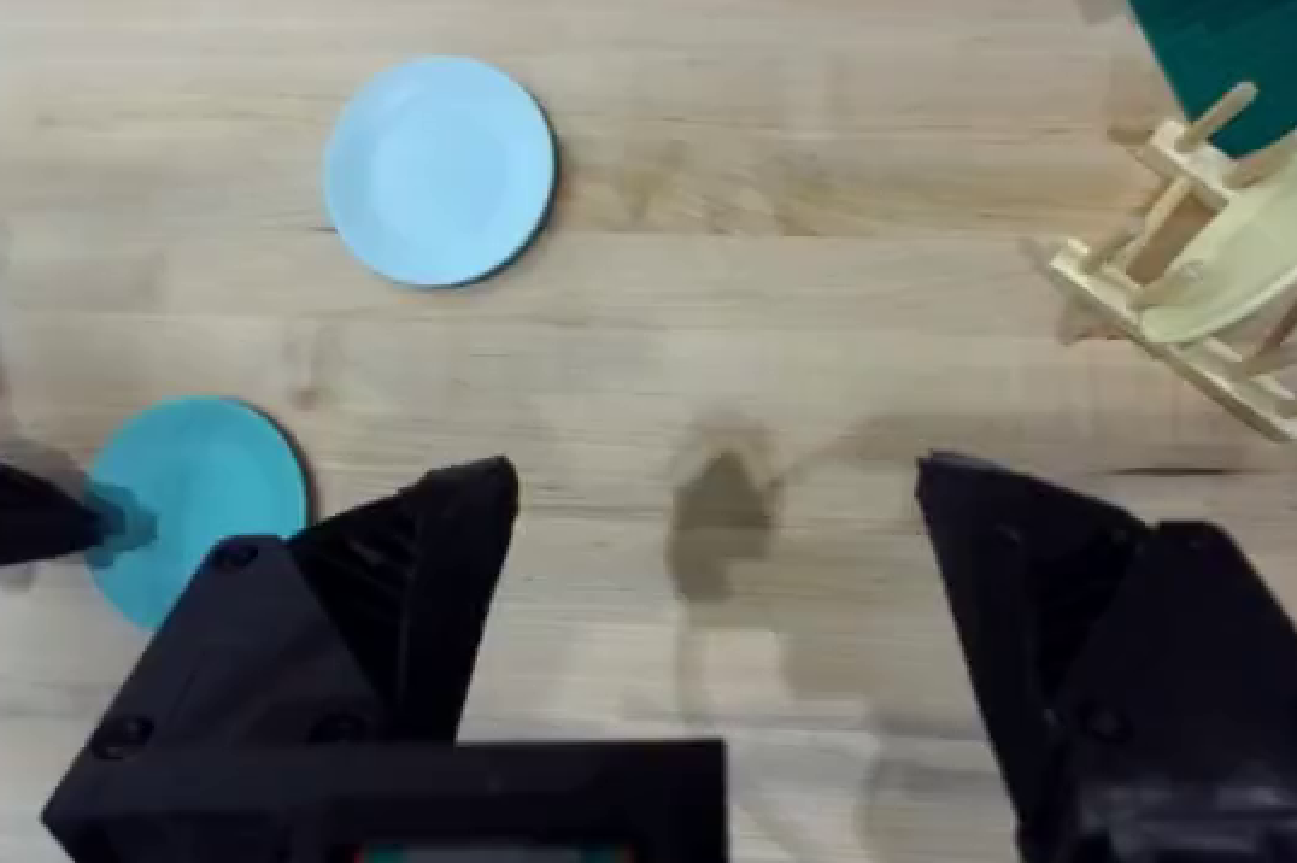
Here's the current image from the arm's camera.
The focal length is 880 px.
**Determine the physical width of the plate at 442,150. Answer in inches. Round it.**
4 in

